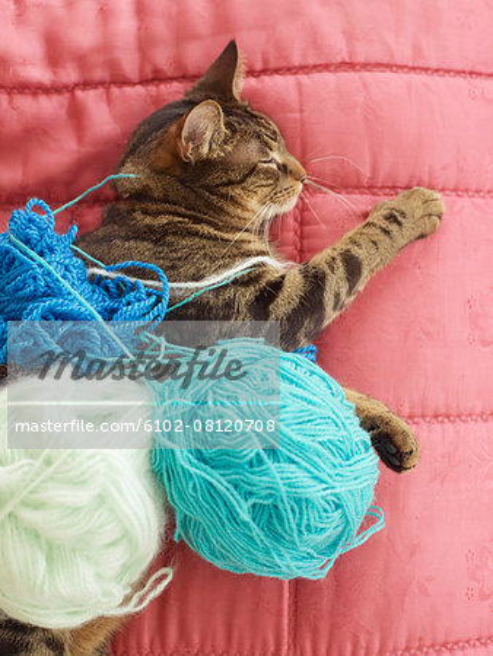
Input: Let me know the depth of point (153, 392). Measure in centimeters. Roughly is fine. Digits only.
Output: 51
Input: At what distance from the camera does the ball of yarn at (276, 480) appear, in centimeters? Roughly is fine. Digits only.
Output: 50
Input: How far back from point (32, 559) is point (290, 50) along the optical axis, in centimeters? Roughly is fine. Digits only.
Output: 20
Input: please estimate depth for point (40, 24)
Measure in centimeters. Roughly is fine. Digits only.
Output: 69
